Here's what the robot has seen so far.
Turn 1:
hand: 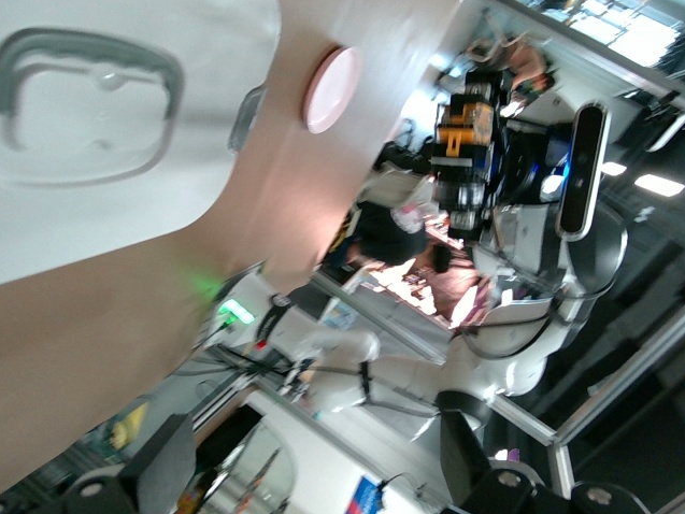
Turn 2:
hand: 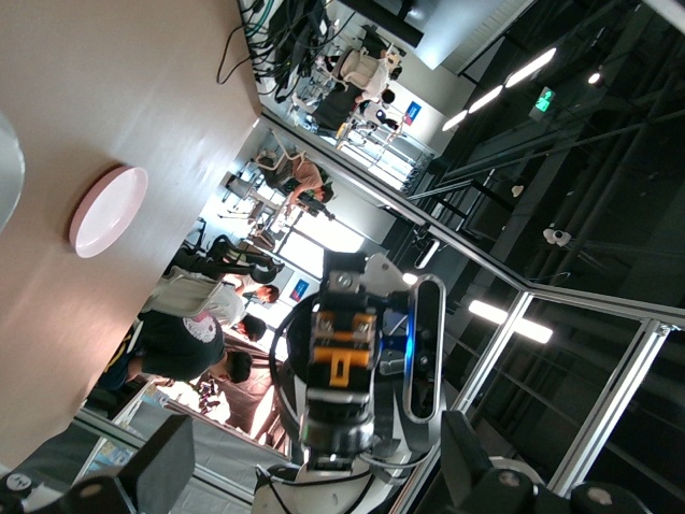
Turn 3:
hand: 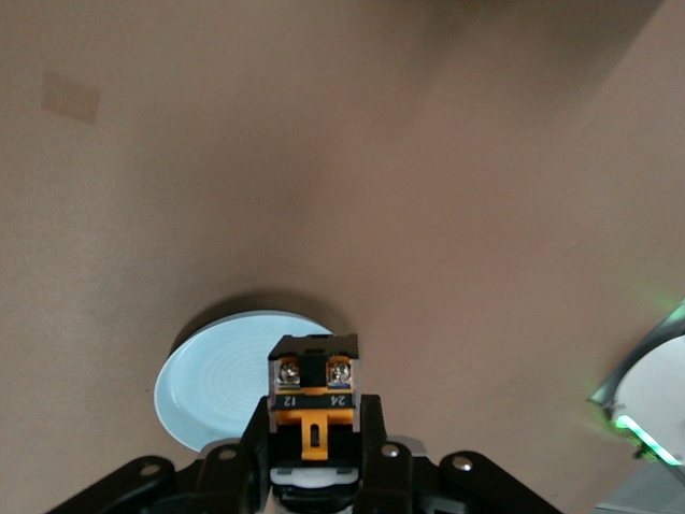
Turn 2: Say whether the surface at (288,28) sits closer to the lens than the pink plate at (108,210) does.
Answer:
no
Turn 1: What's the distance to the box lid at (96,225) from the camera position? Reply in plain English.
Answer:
It's about 311 mm away.
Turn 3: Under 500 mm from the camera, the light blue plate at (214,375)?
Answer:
yes
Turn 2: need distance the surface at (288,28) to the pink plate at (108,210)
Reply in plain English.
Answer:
Close to 644 mm.
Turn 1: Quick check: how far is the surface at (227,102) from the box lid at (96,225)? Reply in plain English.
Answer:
Roughly 148 mm in a straight line.
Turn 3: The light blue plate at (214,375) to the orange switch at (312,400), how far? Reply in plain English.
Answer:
281 mm or so.
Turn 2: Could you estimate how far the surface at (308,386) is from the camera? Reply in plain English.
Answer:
192 mm.
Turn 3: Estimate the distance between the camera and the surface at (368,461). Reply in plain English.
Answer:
Close to 112 mm.
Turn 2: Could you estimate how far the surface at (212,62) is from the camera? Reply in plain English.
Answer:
About 836 mm.
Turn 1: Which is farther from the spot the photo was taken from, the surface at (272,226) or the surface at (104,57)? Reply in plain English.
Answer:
The surface at (272,226) is farther.
